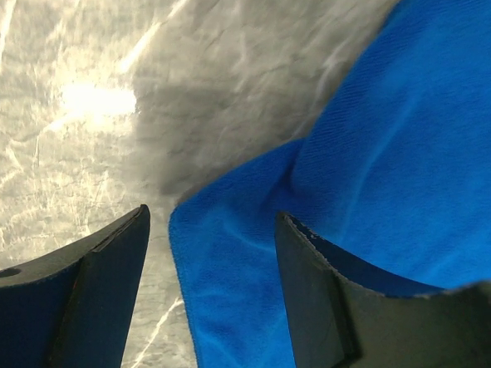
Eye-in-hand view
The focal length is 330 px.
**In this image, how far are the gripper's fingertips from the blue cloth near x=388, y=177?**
0.090 m

